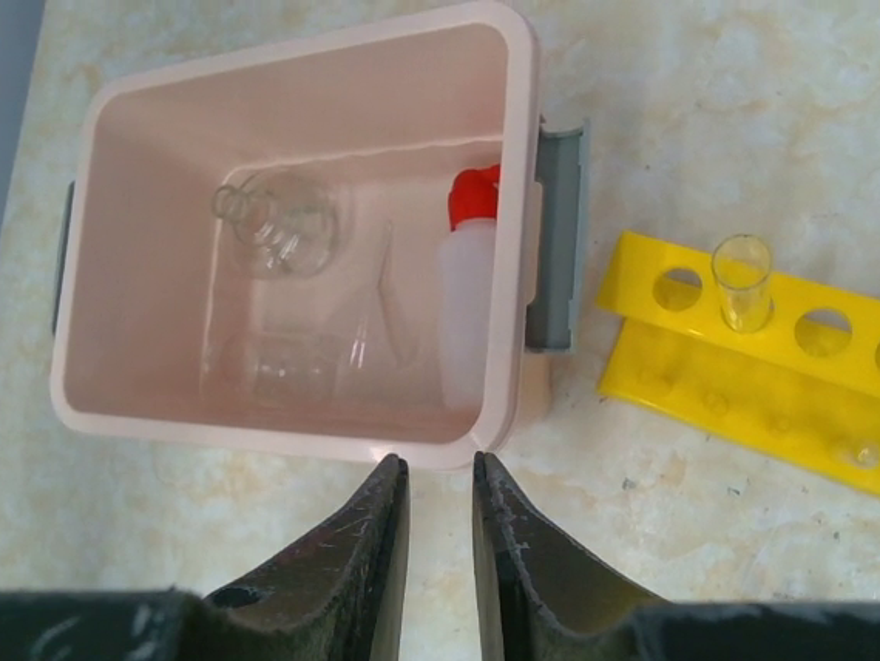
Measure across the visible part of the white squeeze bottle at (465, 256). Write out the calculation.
Real size ≈ 14.6 cm
Endpoints: (454, 407), (472, 170)
Apparent size = sqrt((472 - 454)^2 + (407 - 170)^2) = 238 px
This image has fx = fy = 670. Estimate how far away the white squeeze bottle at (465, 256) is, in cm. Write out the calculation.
Depth = focal length * real size / apparent size = 670 * 14.6 / 238 = 41.1 cm
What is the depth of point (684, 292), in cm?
31.4
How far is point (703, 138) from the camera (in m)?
0.40
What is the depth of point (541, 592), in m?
0.08
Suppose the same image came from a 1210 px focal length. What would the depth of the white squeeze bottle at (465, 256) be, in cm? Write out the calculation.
Depth = focal length * real size / apparent size = 1210 * 14.6 / 238 = 74.2 cm
